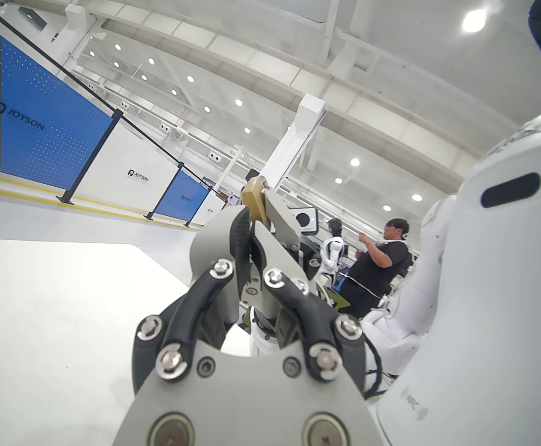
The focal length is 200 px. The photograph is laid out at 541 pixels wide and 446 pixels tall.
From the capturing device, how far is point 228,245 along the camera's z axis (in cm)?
11.4

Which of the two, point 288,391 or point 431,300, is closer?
point 288,391

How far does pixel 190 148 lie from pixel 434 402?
8.148m

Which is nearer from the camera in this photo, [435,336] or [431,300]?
[435,336]

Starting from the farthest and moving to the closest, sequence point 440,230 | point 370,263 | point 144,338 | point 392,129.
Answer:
1. point 392,129
2. point 370,263
3. point 440,230
4. point 144,338

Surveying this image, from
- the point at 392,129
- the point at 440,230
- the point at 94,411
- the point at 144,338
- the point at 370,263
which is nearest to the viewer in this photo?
the point at 144,338

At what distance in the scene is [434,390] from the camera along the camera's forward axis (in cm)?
21.2

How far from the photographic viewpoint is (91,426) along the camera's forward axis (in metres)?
0.209

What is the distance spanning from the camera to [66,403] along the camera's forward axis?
212 millimetres

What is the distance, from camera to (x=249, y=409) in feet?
0.187

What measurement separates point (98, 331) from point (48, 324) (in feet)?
0.249

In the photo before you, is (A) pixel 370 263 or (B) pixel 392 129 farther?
(B) pixel 392 129

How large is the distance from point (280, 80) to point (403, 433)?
7.018m

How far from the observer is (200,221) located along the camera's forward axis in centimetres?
530.8

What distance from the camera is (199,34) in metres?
5.934

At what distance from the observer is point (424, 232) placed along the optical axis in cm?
42.9

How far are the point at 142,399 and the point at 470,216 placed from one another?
386mm

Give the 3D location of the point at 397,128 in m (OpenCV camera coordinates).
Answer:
(3.727, -2.553, 5.134)

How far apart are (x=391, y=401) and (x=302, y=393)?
1.107 feet

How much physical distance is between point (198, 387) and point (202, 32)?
8591 millimetres

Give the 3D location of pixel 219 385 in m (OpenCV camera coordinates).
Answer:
(-0.011, 0.051, 0.062)

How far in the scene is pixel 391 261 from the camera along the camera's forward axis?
5.222 feet

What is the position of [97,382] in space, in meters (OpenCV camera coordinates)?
(-0.224, 0.222, 0.264)
